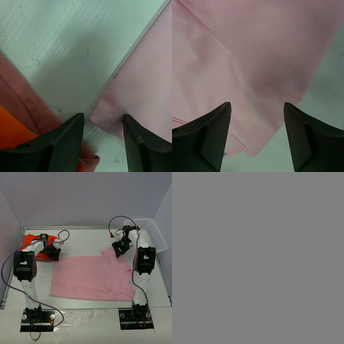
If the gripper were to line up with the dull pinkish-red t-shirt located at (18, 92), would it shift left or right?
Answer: left
